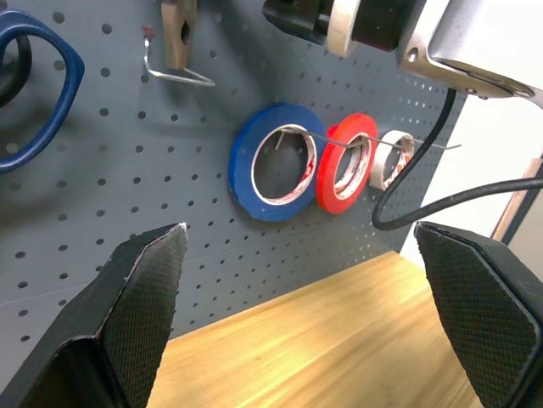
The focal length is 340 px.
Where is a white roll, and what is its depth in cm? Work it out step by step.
Position in the image: (342, 46)
Edge pixels: (329, 25), (353, 28)
Size in the image = √((353 − 329)² + (28 − 25)²) = 24 px
Physical size ≈ 1.2 cm
Depth = focal length × physical size / size in the image = 340 × 1.2 / 24 = 17.0 cm
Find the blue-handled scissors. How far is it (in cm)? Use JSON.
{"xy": [21, 27], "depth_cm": 14.2}
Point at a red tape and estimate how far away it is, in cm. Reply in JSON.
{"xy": [338, 195], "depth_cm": 39.4}
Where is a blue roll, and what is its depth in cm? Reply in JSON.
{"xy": [274, 210], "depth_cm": 34.0}
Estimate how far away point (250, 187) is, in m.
0.306
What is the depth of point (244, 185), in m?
0.300
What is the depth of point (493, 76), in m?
0.142
